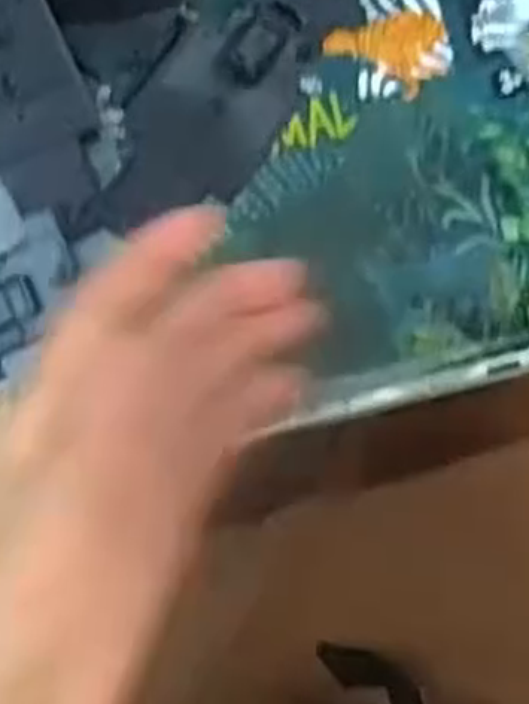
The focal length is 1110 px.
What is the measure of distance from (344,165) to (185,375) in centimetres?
12.4

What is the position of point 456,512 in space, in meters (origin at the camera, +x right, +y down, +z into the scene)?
(0.093, 0.077, 0.556)

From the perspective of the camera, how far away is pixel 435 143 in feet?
1.322

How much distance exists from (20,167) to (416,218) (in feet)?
0.465

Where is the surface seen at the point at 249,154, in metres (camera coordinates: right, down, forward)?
(-0.005, -0.071, 0.393)

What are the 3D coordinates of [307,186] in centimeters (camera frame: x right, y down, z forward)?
(1.5, -6.0, 39.7)

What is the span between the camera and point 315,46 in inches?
15.58

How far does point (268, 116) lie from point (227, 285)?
10.1cm

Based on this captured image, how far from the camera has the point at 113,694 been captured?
0.987ft

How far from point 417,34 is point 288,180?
0.073m

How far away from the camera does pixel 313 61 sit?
39.8cm

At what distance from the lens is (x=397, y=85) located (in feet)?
1.317

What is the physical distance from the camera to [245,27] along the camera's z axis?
0.388 meters

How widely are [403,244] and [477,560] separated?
0.705 feet

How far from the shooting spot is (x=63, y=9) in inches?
14.88

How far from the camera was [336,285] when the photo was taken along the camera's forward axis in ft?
1.304

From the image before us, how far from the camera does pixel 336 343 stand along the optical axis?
397mm

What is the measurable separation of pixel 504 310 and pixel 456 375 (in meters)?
0.029
